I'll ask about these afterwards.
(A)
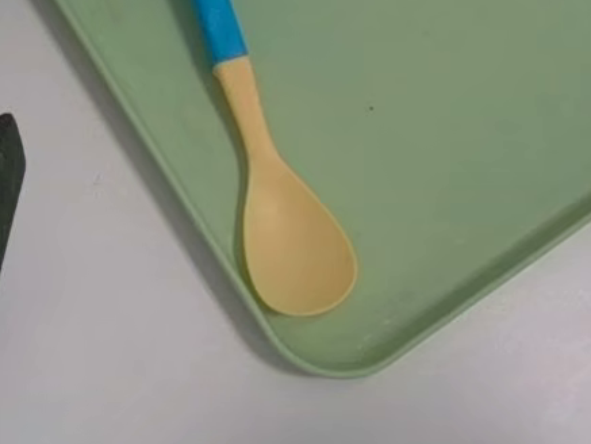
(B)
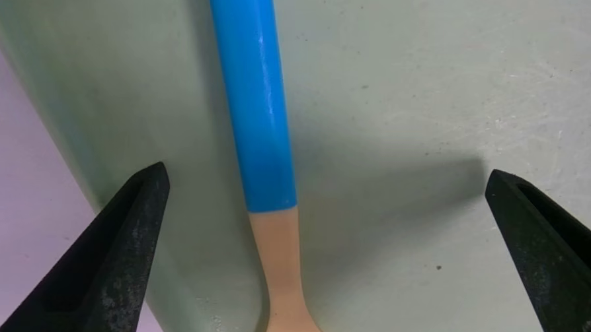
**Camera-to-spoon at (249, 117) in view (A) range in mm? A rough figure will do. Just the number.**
336

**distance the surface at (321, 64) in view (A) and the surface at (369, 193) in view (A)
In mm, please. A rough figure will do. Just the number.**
56

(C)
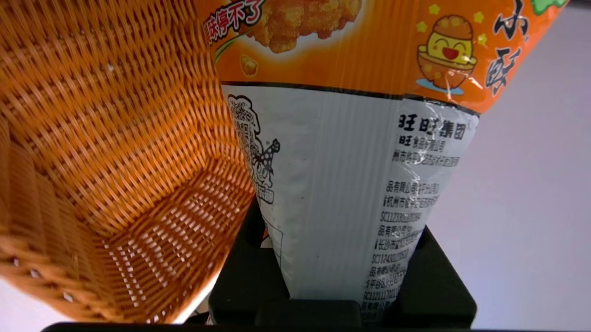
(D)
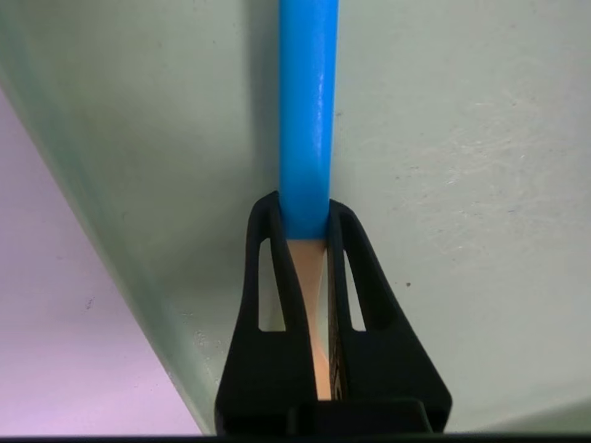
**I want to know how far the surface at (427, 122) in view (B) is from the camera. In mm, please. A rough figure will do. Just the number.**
124

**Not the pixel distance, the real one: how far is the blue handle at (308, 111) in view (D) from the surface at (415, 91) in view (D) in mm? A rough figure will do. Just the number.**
32

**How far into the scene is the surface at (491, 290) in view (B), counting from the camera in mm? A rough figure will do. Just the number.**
140

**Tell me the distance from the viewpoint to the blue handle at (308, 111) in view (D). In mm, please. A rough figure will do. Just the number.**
126

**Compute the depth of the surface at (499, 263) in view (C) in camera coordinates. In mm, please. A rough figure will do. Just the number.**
452

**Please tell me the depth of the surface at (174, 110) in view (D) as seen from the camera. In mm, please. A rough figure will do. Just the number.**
114

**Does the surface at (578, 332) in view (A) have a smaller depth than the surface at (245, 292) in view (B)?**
no

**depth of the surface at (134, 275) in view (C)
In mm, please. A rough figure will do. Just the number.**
223

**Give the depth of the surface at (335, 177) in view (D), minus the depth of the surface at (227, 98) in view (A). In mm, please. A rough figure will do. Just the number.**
-213

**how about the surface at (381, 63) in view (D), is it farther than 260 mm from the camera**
no

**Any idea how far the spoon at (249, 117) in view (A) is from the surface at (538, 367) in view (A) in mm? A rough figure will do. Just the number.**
153

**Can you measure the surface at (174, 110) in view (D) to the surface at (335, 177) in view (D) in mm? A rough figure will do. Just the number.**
52

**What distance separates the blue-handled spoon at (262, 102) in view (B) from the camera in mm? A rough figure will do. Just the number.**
104

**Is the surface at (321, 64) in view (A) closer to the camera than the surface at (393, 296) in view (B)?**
no

